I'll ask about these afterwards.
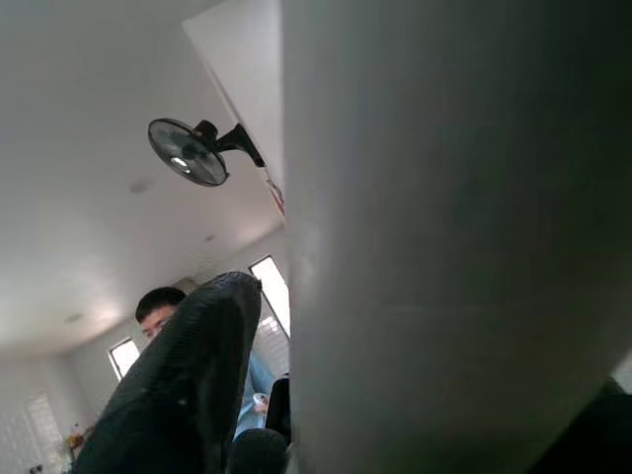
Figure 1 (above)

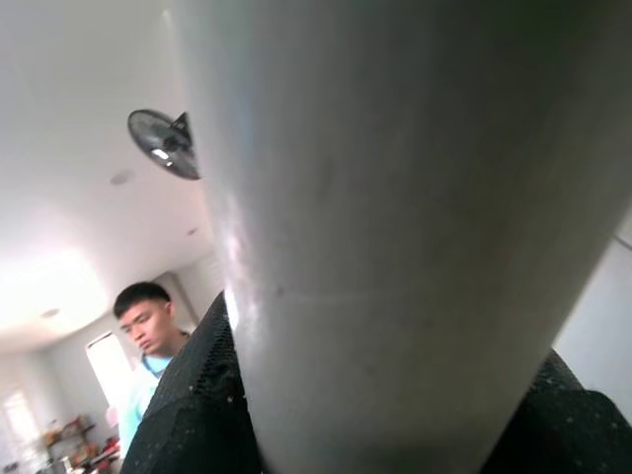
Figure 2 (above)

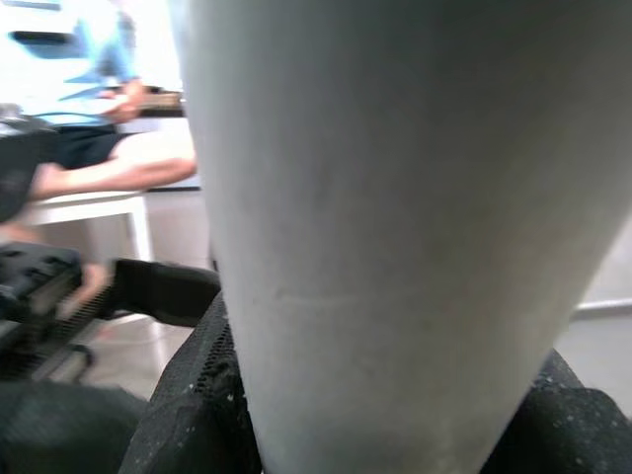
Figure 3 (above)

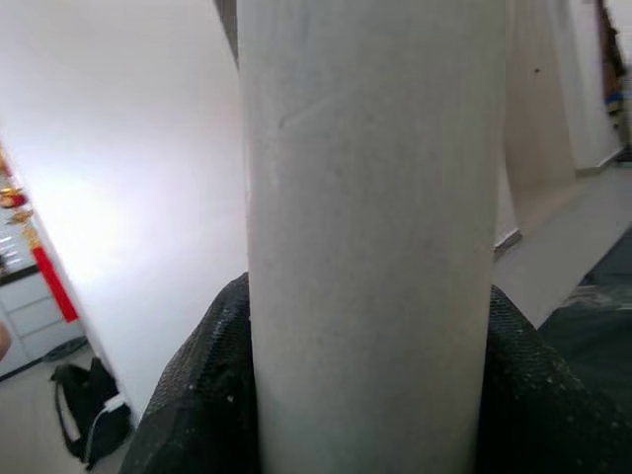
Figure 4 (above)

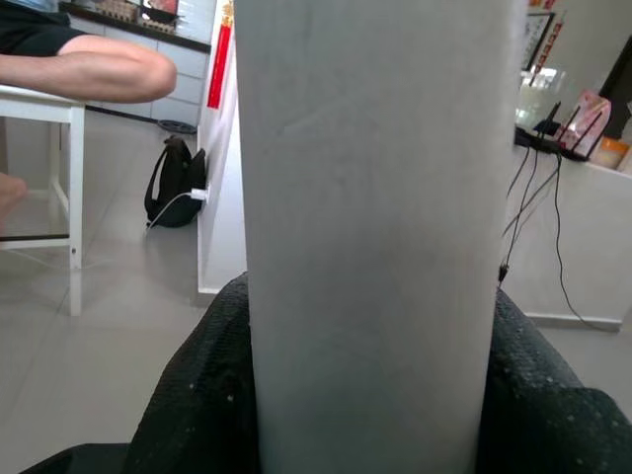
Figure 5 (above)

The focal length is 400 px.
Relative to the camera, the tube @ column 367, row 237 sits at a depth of 5.3 cm.
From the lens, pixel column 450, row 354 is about 5.5 cm away.
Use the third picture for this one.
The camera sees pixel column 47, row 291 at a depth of 13.7 cm.
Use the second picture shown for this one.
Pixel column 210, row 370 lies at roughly 6.4 cm from the camera.
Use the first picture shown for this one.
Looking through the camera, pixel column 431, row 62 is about 8.1 cm away.
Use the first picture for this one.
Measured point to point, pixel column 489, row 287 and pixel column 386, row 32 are 5.3 cm apart.
